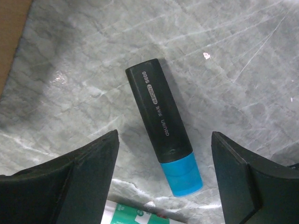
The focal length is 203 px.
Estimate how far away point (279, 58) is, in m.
0.15
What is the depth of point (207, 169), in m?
0.17
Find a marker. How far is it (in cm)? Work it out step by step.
Pixel: (159, 116)
Opposite edges: (140, 63), (190, 195)
Size in pixels = √((190 - 140)² + (195 - 63)²) = 141 px
Actual size ≈ 10.6 cm
Depth = focal length × actual size / size in pixels = 203 × 10.6 / 141 = 15.3 cm
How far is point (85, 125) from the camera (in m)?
0.16
